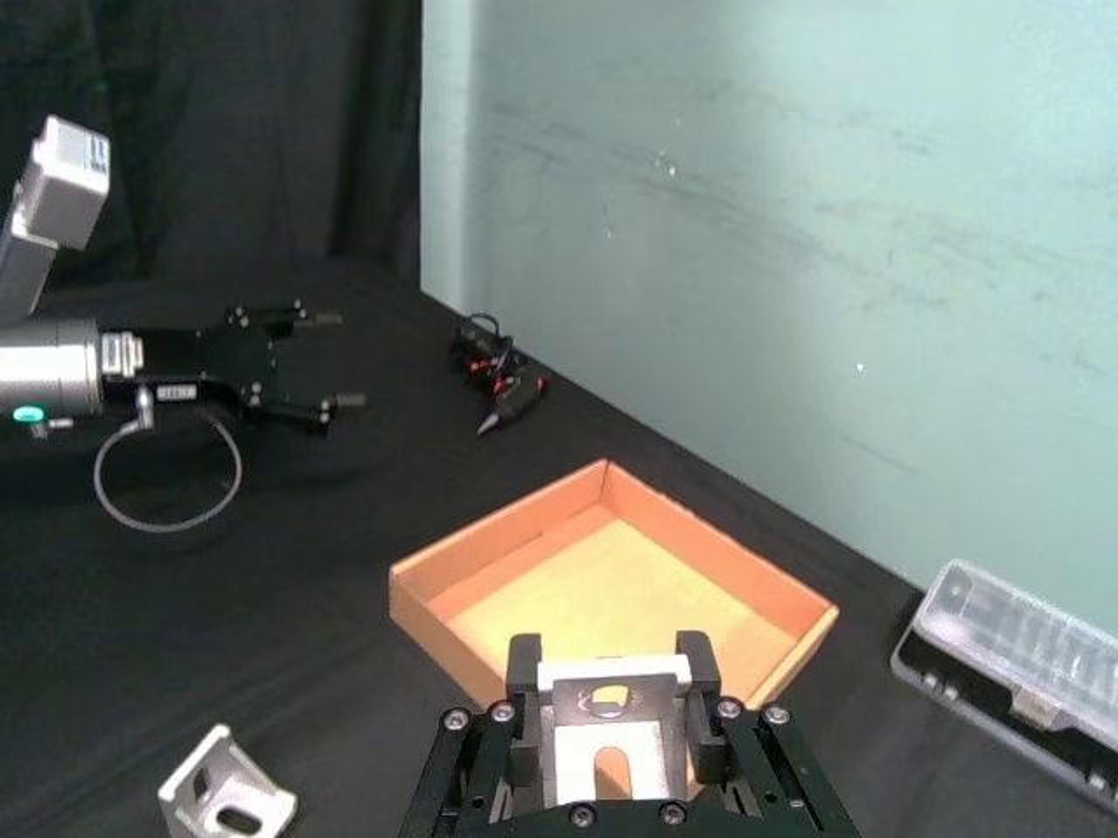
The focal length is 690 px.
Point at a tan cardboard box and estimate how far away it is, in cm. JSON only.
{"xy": [509, 556], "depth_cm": 48.6}
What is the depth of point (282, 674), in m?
0.38
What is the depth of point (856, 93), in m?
0.71
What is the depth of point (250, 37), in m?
0.81
